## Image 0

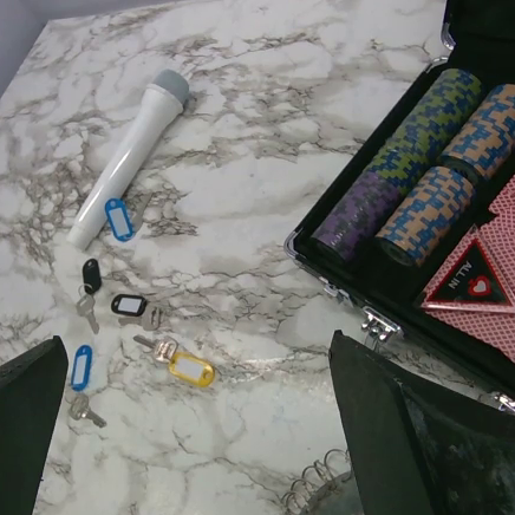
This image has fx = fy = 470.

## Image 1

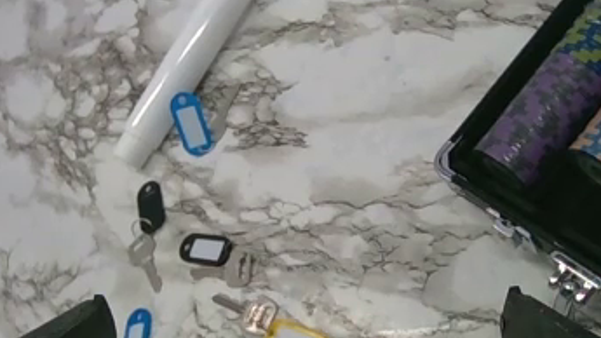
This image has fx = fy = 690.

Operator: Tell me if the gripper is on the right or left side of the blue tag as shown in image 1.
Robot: right
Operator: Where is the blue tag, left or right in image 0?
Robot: left
